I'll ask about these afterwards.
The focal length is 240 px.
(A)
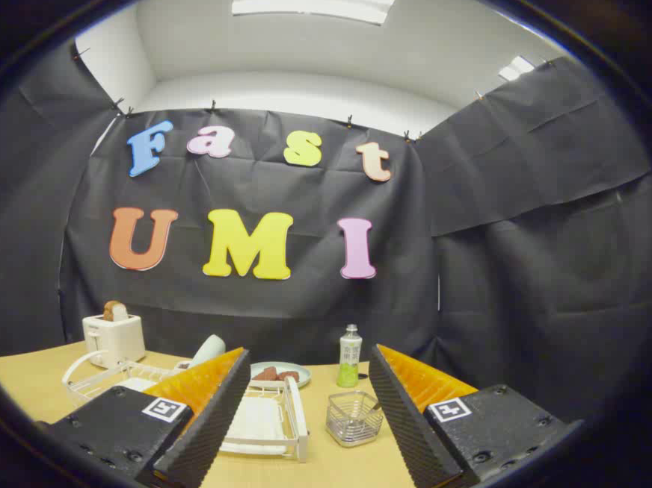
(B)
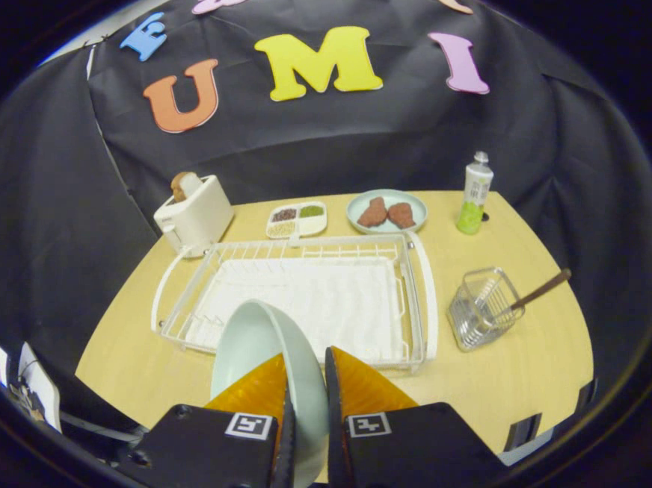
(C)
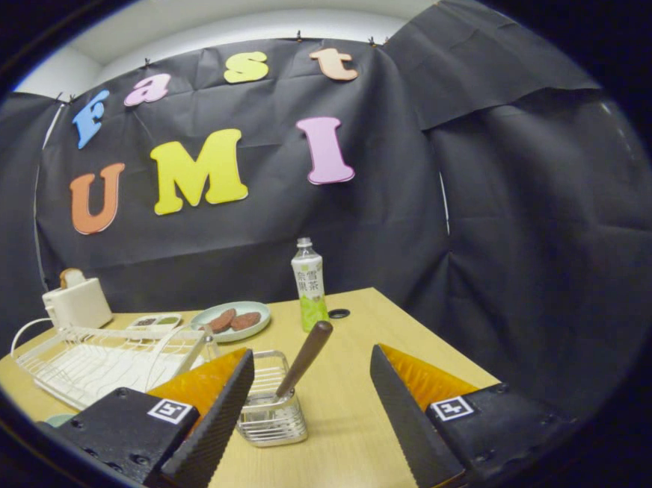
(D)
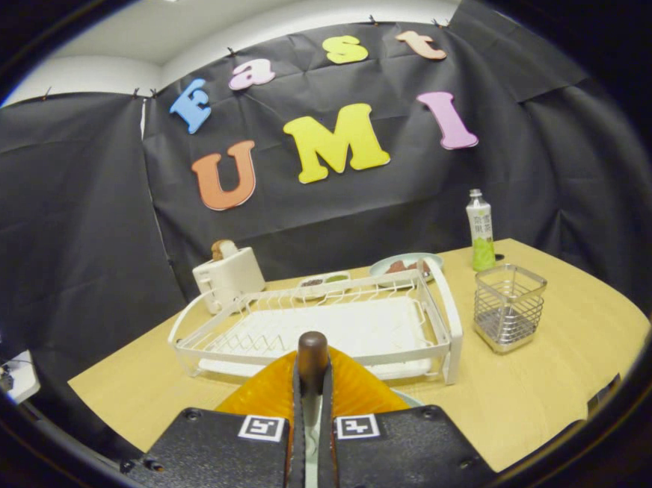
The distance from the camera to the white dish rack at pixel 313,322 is 17.2 inches.
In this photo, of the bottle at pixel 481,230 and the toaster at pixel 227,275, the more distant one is the toaster.
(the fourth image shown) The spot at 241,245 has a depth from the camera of 37.3 inches.
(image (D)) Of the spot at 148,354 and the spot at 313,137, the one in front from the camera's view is the spot at 148,354.
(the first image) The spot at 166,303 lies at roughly 29.6 inches from the camera.
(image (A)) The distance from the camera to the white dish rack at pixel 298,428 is 8.6 inches.
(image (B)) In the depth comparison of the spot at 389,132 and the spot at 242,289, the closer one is the spot at 242,289.
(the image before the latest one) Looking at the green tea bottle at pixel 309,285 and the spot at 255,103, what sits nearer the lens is the green tea bottle at pixel 309,285.
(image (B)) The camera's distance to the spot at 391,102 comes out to 23.7 inches.
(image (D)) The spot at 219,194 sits 36.4 inches from the camera.
